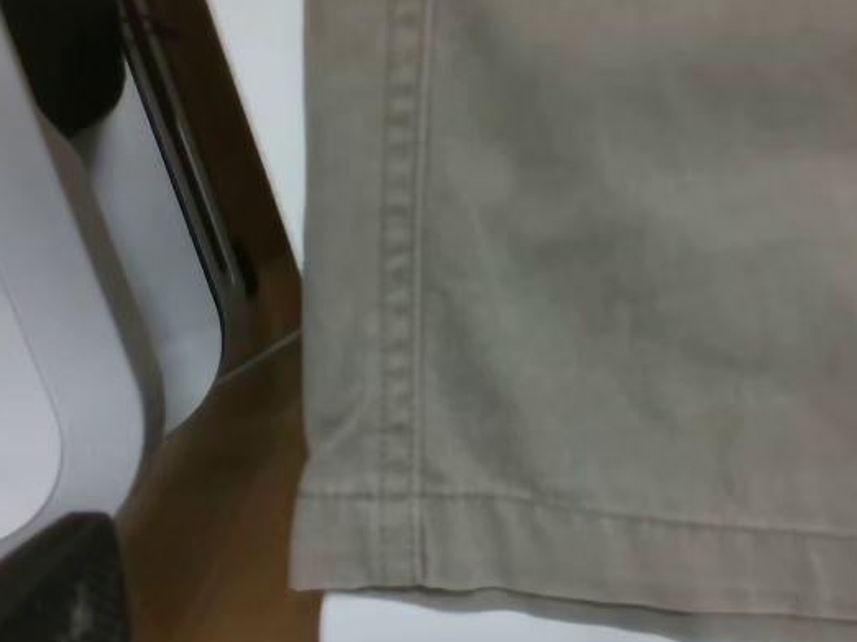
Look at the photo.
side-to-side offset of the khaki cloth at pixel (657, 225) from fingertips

Right: 35 mm

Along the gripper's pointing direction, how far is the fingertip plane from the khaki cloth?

108 mm

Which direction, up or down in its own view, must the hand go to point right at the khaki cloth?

Up

